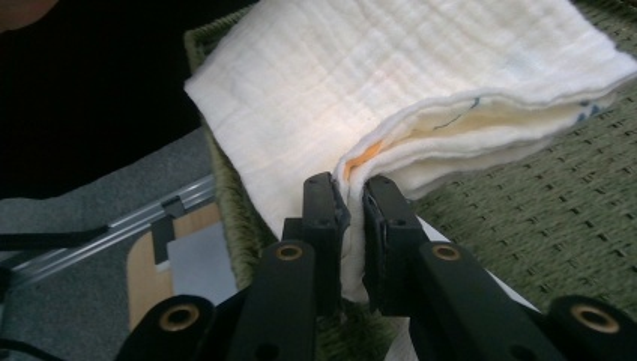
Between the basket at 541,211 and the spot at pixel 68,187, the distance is 1.342m.
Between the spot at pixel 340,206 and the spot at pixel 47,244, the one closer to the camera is the spot at pixel 340,206.
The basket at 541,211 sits 0.215m from the camera.
